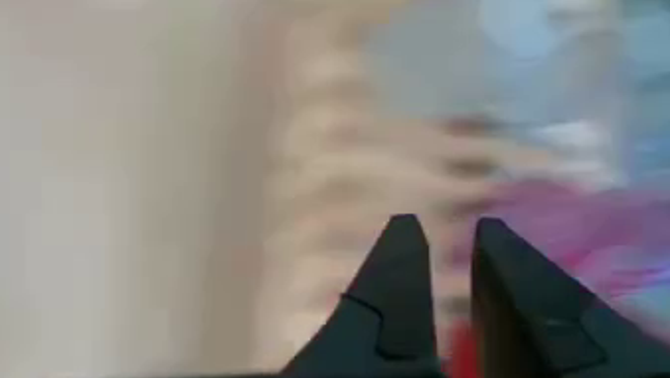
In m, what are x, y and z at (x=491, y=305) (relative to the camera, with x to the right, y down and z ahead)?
(0.021, 0.015, 0.084)

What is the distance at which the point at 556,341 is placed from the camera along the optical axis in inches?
2.62

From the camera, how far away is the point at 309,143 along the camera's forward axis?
330mm

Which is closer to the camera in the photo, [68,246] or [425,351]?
[425,351]

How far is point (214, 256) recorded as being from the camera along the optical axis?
469 mm

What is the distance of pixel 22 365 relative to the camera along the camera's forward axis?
1.307 ft

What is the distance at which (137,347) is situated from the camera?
434 millimetres

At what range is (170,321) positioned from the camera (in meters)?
0.448

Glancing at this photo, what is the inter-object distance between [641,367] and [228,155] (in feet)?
1.449

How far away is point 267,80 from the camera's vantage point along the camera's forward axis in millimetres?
514

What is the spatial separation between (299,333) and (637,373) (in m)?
0.259

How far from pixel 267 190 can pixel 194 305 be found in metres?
0.101

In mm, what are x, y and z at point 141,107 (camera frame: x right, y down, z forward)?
(-134, -57, 457)

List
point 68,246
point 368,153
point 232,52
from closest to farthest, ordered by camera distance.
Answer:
1. point 368,153
2. point 68,246
3. point 232,52

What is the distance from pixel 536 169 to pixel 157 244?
10.26 inches

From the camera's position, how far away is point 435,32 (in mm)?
296

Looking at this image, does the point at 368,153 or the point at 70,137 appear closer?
the point at 368,153

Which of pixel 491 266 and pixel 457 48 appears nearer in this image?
pixel 491 266

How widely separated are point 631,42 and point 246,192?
2250 millimetres

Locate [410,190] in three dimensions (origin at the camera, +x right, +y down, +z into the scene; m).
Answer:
(0.043, 0.001, 0.359)

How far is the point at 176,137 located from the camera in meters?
0.468

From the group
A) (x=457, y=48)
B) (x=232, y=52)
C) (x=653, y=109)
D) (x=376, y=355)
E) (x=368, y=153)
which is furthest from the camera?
(x=653, y=109)

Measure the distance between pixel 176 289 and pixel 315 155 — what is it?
0.588ft
